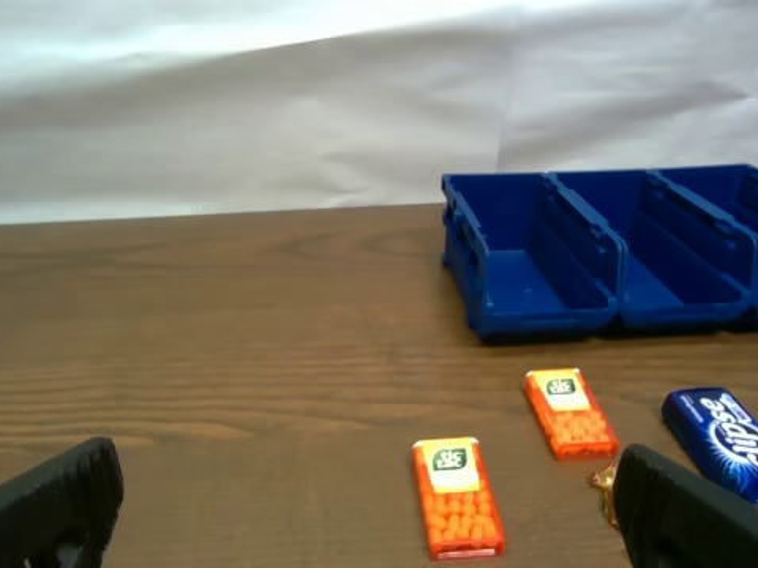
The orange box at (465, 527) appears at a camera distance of 0.257 m.
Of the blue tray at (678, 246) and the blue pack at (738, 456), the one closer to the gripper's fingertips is the blue pack.
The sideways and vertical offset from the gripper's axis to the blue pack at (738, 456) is 0.196 m right and 0.129 m down.
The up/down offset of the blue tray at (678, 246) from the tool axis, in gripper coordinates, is 0.090 m down.
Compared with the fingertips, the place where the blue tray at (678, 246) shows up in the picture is higher.
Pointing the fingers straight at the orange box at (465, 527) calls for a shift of 0.047 m right and 0.150 m down.
